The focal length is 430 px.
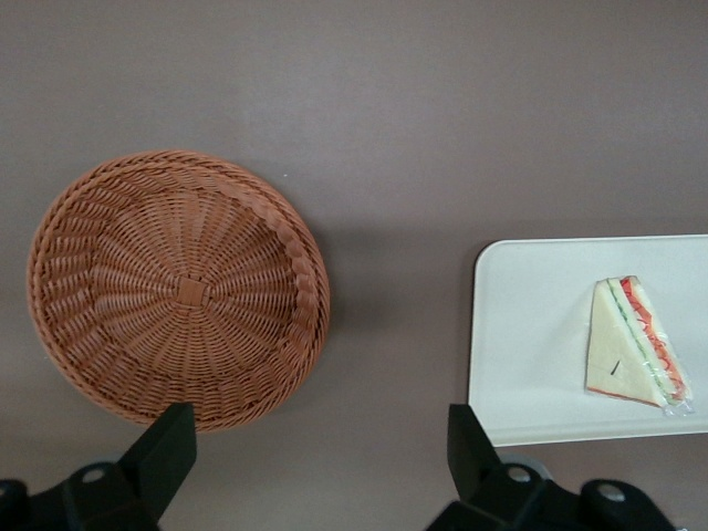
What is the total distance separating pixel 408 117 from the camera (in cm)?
44.9

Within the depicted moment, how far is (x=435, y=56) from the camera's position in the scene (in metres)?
0.437

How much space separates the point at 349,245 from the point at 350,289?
2.01 inches

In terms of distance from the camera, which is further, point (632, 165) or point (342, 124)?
point (632, 165)

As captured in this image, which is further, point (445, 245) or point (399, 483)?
point (399, 483)

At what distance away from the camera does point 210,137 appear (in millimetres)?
439

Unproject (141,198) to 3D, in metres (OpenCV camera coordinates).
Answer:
(-0.221, -0.074, 0.436)

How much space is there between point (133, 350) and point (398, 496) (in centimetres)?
37.7

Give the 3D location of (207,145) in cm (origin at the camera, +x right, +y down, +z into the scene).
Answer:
(-15.4, -13.0, 44.1)

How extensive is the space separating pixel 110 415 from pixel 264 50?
1.465 ft

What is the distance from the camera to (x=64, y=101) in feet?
1.387

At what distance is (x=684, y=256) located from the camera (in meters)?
0.506

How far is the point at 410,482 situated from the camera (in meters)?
0.557

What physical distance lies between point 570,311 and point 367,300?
0.803 ft

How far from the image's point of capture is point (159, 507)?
0.391ft

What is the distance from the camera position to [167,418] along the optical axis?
133mm

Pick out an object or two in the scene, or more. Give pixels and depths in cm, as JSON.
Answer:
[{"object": "cream tray", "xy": [531, 332], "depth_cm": 51.6}, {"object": "sandwich", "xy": [633, 354], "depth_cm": 45.5}, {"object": "reddish-brown wicker basket", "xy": [177, 288], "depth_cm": 46.3}]

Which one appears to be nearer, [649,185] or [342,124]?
[342,124]
